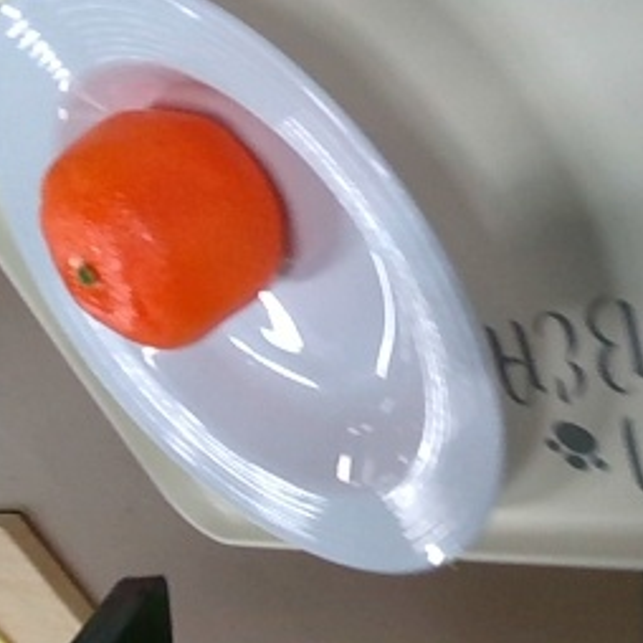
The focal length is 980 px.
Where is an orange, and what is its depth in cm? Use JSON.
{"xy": [158, 226], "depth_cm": 27.8}
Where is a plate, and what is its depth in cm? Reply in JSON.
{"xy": [401, 393], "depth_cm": 32.8}
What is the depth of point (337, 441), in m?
0.350
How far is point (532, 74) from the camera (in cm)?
23.5
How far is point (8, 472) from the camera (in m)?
0.681
